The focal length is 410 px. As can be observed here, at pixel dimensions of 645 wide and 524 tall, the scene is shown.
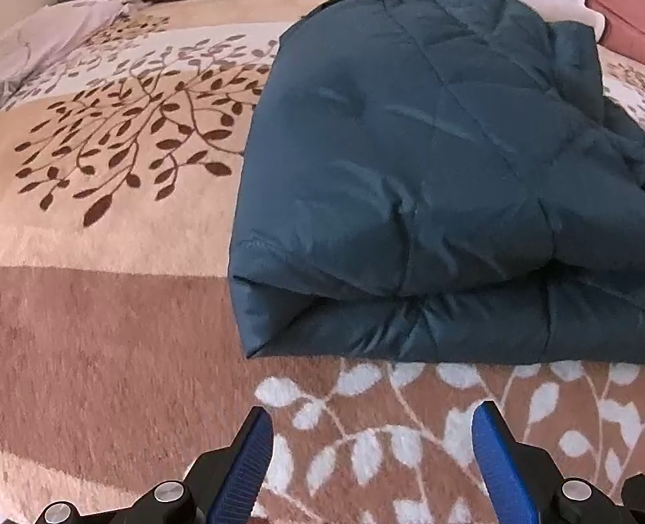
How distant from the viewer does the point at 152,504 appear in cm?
6.7

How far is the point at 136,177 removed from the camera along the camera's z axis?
31.4cm

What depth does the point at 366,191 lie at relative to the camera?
15.5cm

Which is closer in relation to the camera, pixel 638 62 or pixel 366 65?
pixel 366 65

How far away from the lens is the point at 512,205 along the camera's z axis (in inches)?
5.65

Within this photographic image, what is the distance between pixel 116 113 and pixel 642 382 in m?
0.544

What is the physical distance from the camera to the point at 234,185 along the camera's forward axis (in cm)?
30.3

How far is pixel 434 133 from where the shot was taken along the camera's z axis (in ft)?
0.537

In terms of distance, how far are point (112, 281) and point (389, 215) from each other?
19.1cm

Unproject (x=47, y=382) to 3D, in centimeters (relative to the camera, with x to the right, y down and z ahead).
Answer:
(-17.1, 6.5, 20.0)

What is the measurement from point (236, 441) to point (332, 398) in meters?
0.111

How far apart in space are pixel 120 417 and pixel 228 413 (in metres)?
0.063

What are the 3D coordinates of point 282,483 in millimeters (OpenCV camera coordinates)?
(-21, 104, 173)

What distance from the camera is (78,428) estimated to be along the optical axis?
0.184 m

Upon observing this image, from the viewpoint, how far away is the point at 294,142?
180 millimetres

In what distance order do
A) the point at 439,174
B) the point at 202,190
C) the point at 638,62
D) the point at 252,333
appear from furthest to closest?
1. the point at 638,62
2. the point at 202,190
3. the point at 252,333
4. the point at 439,174

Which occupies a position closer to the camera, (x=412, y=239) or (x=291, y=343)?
(x=412, y=239)

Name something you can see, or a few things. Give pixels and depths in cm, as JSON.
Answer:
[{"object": "bedspread", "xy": [44, 301], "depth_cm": 23.4}, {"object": "dark teal quilted jacket", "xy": [445, 173], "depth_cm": 15.3}]
